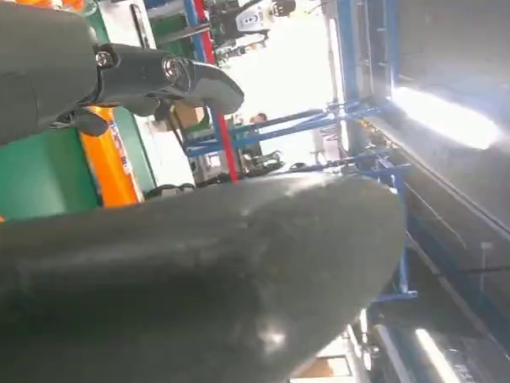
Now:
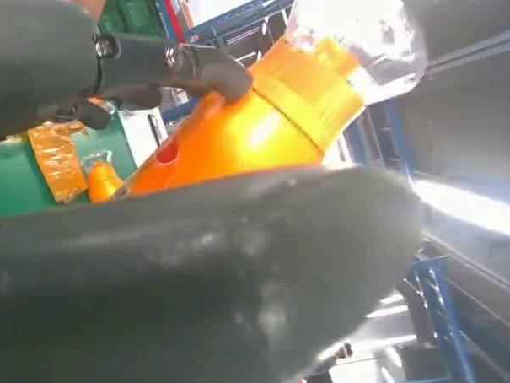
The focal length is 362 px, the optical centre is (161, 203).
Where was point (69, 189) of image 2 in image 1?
hidden
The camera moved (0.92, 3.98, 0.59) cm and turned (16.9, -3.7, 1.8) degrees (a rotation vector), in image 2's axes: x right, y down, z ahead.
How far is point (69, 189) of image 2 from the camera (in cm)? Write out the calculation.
Same point in image 1: hidden, so can't triangulate
Estimated depth ≈ 57.4 cm
